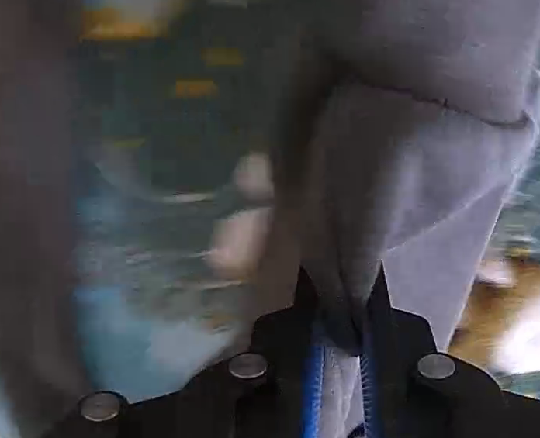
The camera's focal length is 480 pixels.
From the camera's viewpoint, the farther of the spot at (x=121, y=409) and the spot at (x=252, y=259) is the spot at (x=252, y=259).
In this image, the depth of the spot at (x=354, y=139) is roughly 11.2cm.
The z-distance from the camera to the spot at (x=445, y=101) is 11.3cm.
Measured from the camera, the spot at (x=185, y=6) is 16.2cm away.
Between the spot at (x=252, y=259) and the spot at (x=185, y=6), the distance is 10.3cm.
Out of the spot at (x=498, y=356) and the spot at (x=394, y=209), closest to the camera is the spot at (x=394, y=209).
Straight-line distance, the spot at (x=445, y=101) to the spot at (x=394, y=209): 3.2cm.
